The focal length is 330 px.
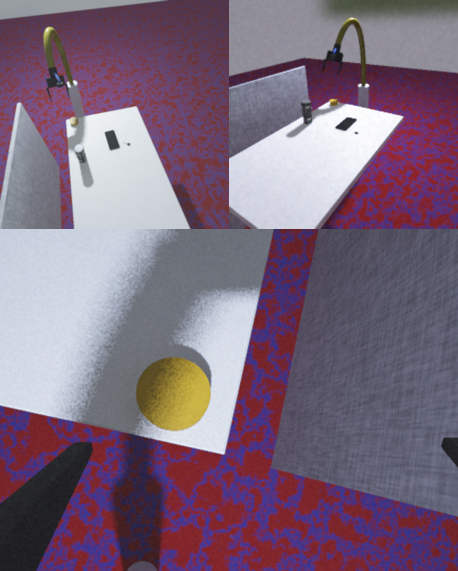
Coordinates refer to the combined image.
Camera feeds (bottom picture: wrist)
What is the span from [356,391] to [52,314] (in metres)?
0.467

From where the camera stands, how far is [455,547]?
103.6 centimetres

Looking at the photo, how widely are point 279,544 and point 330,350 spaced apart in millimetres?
588

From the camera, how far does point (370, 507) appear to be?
1018 mm

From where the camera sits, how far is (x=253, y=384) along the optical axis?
1025 mm

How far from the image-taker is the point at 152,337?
306 millimetres

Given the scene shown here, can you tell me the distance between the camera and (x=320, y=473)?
24.94 inches

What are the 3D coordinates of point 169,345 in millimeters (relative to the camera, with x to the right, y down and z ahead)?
(-54, -50, 308)

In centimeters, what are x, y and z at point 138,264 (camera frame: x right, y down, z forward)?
(-8.4, -12.6, 31.4)

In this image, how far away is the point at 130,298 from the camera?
1.014 feet

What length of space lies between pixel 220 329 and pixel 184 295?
46 millimetres

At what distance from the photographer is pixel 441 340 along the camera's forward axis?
393 mm

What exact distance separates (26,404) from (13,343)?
0.179 ft

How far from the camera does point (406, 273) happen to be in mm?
507

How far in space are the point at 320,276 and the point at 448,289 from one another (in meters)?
0.608

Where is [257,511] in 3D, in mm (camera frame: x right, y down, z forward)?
(85, 329, 974)

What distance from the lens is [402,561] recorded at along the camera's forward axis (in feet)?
3.307

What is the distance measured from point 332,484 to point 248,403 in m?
0.359
